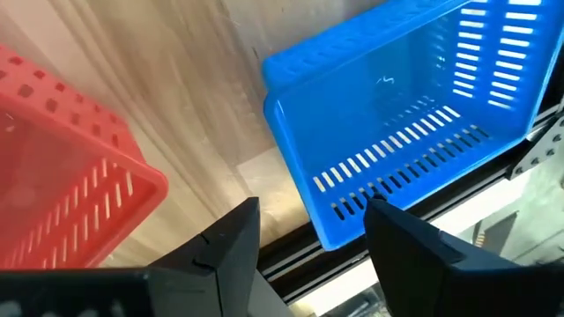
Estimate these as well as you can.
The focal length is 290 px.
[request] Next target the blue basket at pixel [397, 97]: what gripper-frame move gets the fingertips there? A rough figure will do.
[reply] right: 0.07 meters; up: 0.03 meters; forward: 0.11 meters
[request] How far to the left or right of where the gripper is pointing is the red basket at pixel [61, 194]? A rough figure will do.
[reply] left: 0.13 meters
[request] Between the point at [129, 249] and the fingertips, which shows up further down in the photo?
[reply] the point at [129, 249]
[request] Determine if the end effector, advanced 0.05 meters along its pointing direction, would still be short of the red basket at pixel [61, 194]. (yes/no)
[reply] no
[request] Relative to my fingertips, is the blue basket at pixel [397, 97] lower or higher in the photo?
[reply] higher
